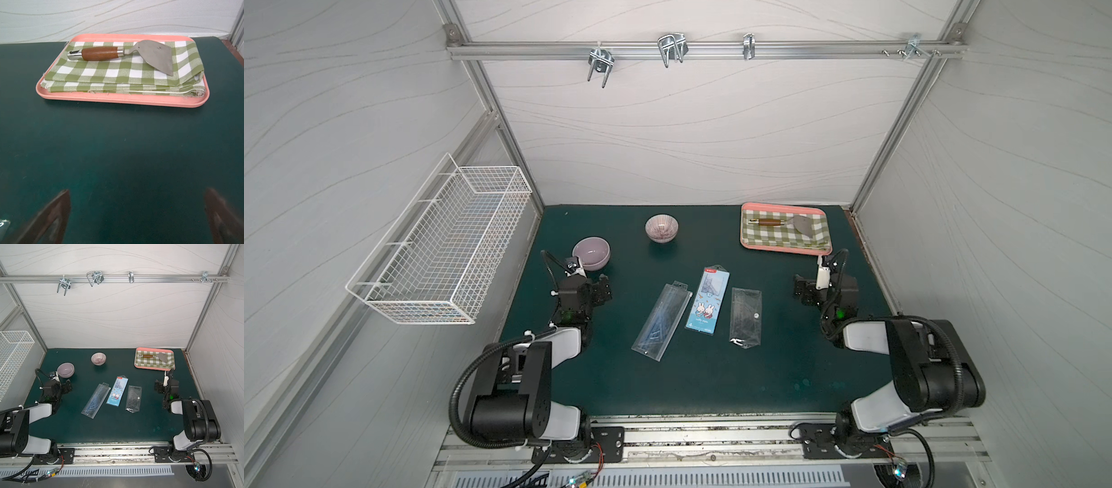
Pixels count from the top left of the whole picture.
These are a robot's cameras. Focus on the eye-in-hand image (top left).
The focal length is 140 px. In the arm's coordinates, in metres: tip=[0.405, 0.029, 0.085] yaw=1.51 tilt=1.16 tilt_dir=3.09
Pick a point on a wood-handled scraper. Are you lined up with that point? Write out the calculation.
Wood-handled scraper: at (126, 53)
Going straight down, the gripper lands at: (138, 213)
Gap right in the image ≈ -0.025 m
Gap up in the image ≈ 0.271 m
Image right, in the arm's axes = (cos(yaw), sin(yaw)) = (cos(1.51), sin(1.51)) = (0.061, 0.998)
Image up, in the arm's axes = (-sin(yaw), cos(yaw)) = (-0.998, 0.061)
Move = gap right × image right + gap up × image up = -0.025 × (0.061, 0.998) + 0.271 × (-0.998, 0.061) = (-0.272, -0.008) m
New position = tip + move = (0.405, 0.029) + (-0.272, -0.008) = (0.133, 0.021) m
Length of the move = √((-0.272)² + (-0.008)²) = 0.272 m
Lined up (within 0.02 m)? 0.272 ≥ 0.02, so no
